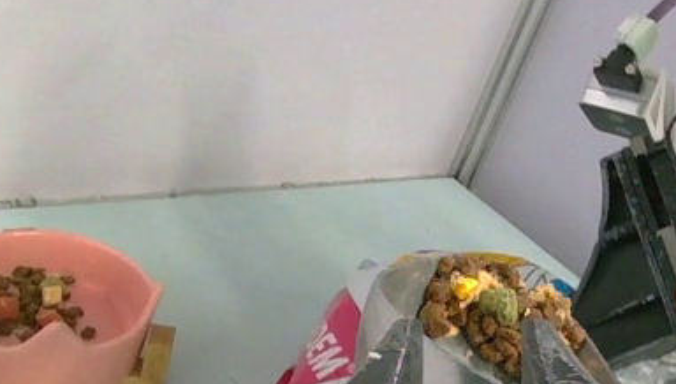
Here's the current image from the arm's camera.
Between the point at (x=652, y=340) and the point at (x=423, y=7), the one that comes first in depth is the point at (x=652, y=340).
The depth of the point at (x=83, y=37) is sixty-six centimetres.
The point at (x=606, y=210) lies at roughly thirty-six centimetres from the camera.
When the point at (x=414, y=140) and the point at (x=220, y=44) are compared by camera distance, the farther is the point at (x=414, y=140).
